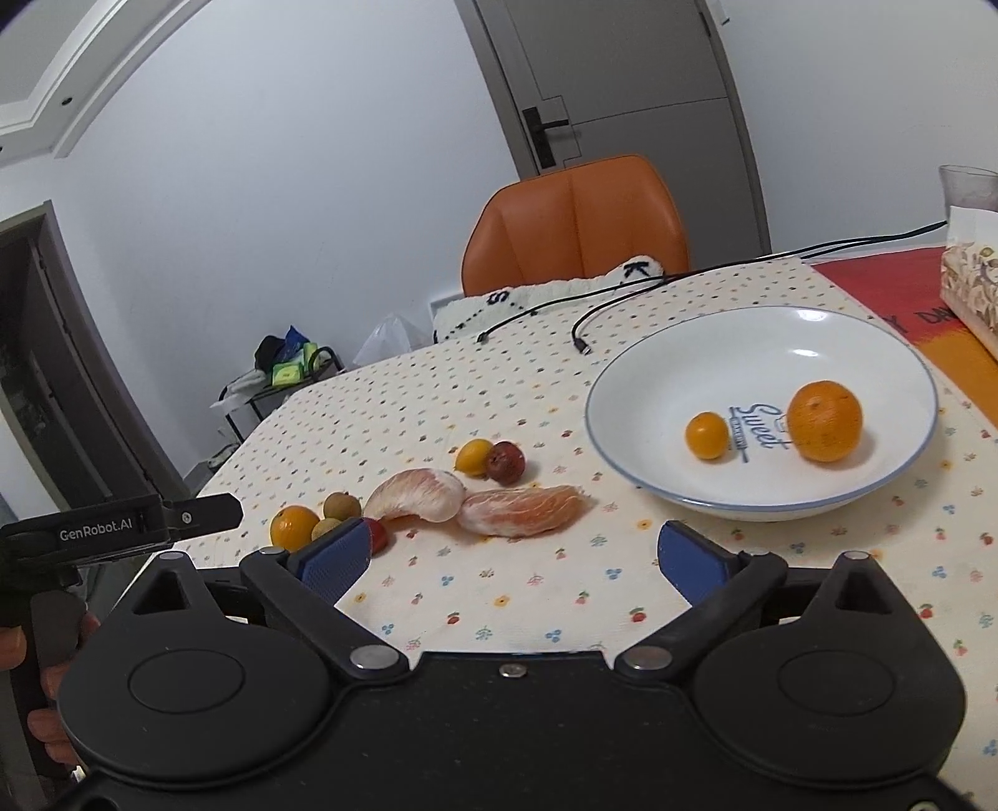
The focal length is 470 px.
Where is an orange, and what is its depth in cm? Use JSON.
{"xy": [823, 412], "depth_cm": 19.2}
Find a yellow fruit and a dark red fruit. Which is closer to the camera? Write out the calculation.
Yellow fruit: pixel (708, 429), depth ≈ 23.6 cm
Dark red fruit: pixel (504, 463), depth ≈ 28.8 cm
Depths: 23.6 < 28.8
Answer: yellow fruit
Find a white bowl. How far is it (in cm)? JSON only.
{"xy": [740, 364], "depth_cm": 30.1}
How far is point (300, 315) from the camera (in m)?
1.920
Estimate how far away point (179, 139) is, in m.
1.486
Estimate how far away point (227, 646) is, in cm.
5.1
